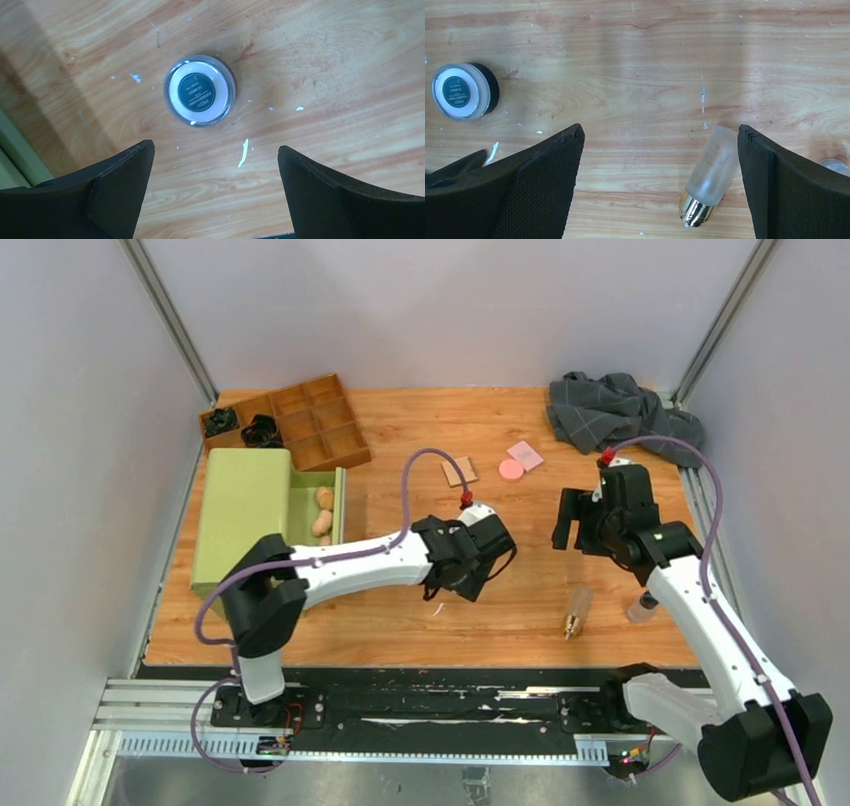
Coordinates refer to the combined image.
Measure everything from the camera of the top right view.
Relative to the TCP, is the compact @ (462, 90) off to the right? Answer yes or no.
No.

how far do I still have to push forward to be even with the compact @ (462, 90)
Roughly 118 mm ahead of the tips.

